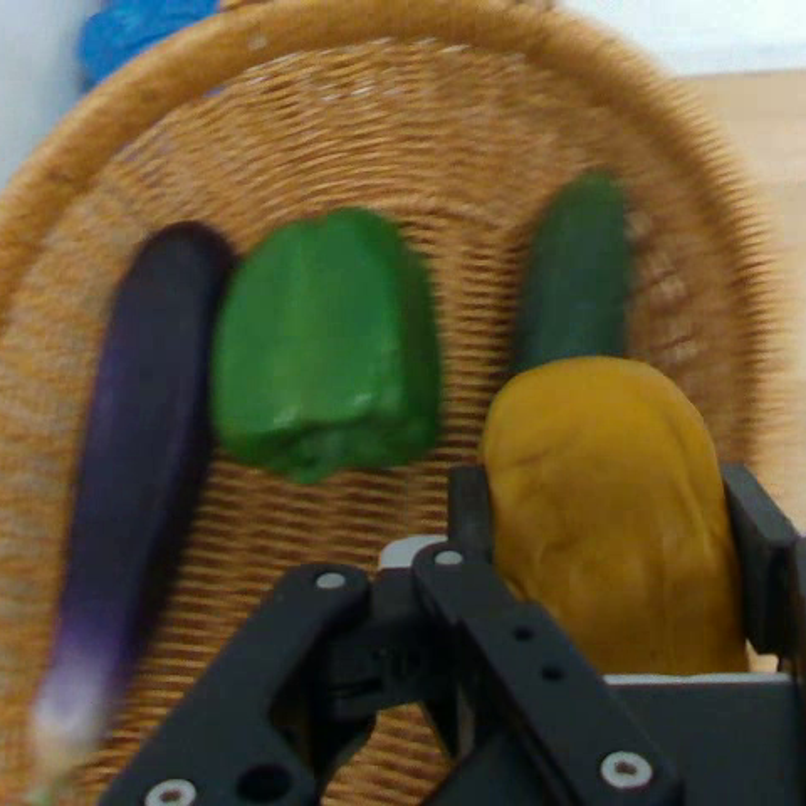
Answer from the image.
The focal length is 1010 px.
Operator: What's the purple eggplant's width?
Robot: 1.5 inches
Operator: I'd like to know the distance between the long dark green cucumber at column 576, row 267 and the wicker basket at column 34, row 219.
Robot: 7.0 inches
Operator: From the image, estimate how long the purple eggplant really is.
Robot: 7.1 inches
